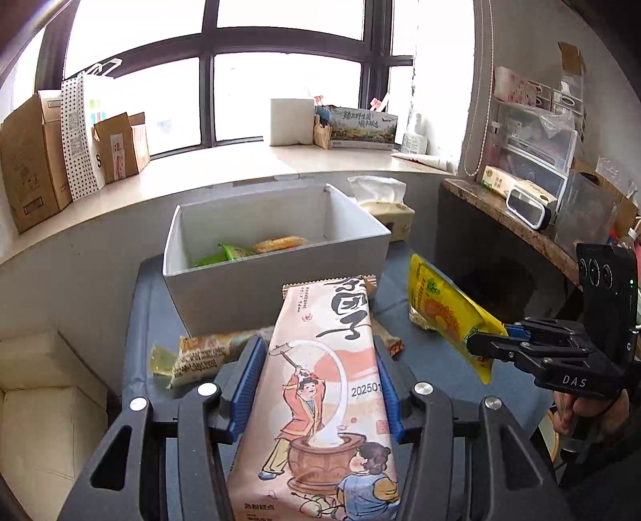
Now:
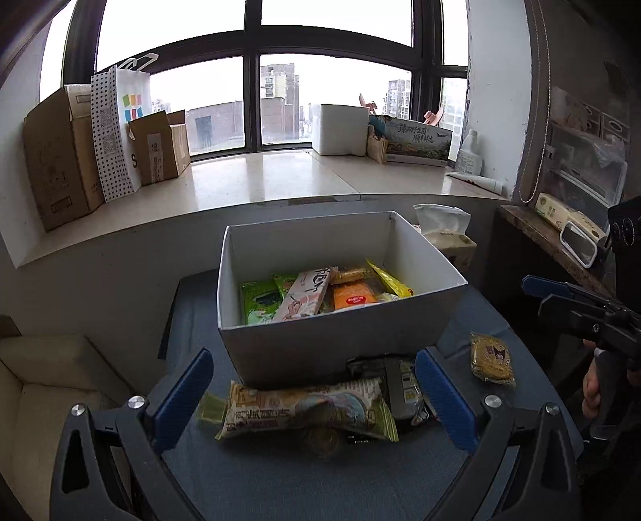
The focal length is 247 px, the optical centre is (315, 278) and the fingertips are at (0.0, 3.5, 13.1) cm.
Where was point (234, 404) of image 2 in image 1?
[180, 352]
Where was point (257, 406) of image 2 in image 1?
[198, 348]
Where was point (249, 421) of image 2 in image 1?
[192, 363]
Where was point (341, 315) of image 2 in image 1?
[270, 258]
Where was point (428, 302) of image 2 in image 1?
[352, 250]
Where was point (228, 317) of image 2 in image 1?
[174, 270]
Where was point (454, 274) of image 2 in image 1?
[378, 227]
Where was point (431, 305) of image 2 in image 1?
[356, 253]
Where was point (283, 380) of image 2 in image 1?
[224, 328]
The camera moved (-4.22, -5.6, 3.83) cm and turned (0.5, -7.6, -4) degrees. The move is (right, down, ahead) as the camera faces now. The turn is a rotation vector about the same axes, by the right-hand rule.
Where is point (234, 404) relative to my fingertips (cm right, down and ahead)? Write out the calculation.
Match in image 1: (180, 352)
Lens distortion: too large to triangulate
Depth by eye ≈ 22.7 cm
Right of the camera ≈ -8.7 cm
Down from the camera ≈ 13.4 cm
From the fingertips = (right, down, depth) - fingertips = (-8.7, 13.4, 22.7) - (0.0, 3.5, 13.1) = (-8.7, 9.9, 9.6) cm
Would closing now pinch that exact spot? no
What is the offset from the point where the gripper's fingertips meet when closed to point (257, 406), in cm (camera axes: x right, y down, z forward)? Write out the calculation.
Match in image 1: (198, 348)
Lens distortion: too large to triangulate
Depth by eye ≈ 21.6 cm
Right of the camera ≈ -5.8 cm
Down from the camera ≈ 12.7 cm
From the fingertips = (right, down, depth) - fingertips = (-5.8, 12.7, 21.6) - (0.0, 3.5, 13.1) = (-5.8, 9.2, 8.5) cm
Would closing now pinch that exact spot? no
